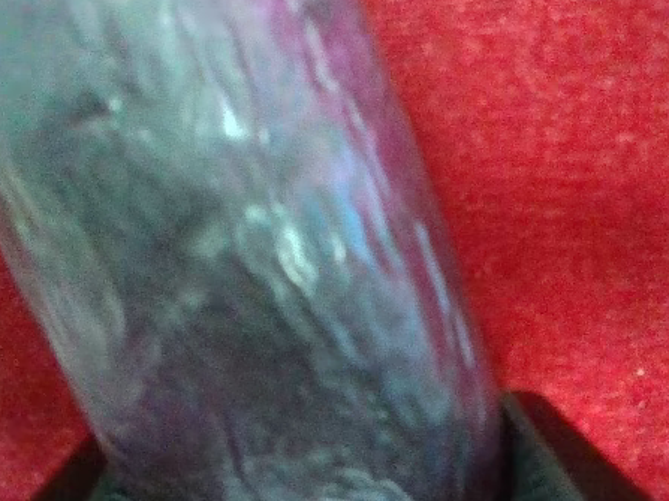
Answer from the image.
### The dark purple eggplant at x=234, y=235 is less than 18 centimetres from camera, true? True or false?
true

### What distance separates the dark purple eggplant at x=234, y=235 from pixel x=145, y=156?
The dark purple eggplant at x=234, y=235 and pixel x=145, y=156 sit about 1.1 centimetres from each other.

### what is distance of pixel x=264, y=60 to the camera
Pixel x=264, y=60 has a depth from the camera of 8.5 centimetres.

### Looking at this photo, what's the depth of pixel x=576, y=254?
Measured from the camera, pixel x=576, y=254 is 12.1 centimetres away.

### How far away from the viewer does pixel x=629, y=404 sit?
The distance between the lens and pixel x=629, y=404 is 13.2 centimetres.

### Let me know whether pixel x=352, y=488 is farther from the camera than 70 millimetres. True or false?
true

